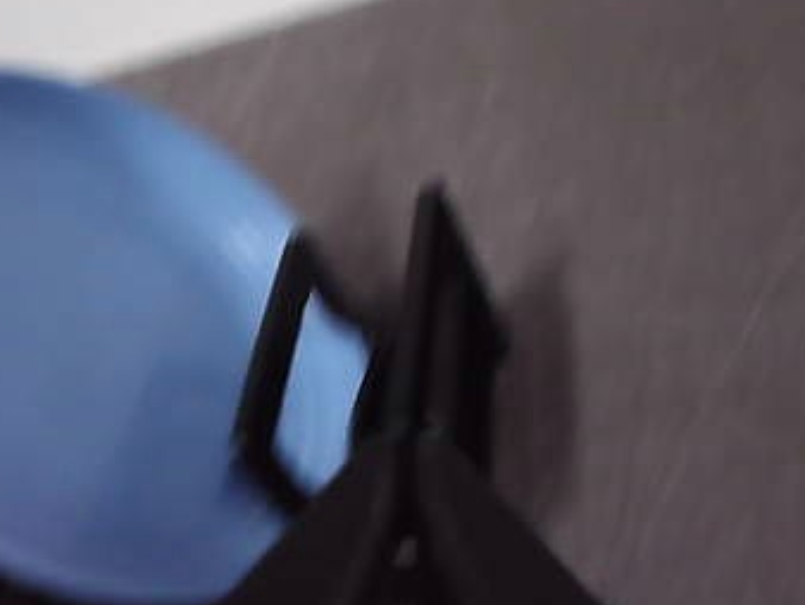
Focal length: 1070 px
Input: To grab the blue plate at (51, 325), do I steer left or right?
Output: Left
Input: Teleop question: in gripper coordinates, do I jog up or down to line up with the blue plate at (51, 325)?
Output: Down
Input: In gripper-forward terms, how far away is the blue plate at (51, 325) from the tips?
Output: 212 millimeters
